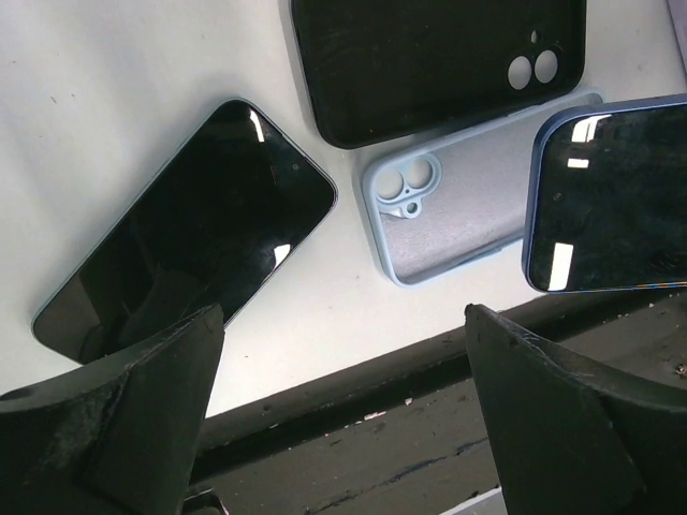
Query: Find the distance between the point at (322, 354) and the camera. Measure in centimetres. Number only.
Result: 24.9
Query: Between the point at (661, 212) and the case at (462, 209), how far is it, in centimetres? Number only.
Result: 10.8
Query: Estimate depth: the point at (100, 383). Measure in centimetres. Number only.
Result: 8.2
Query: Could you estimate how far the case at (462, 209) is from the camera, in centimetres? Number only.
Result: 24.2
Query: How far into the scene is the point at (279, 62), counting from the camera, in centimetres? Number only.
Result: 18.9
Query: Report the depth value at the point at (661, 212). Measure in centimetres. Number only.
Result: 14.4
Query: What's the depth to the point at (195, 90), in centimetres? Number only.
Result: 18.2
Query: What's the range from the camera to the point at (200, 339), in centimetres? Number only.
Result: 12.6
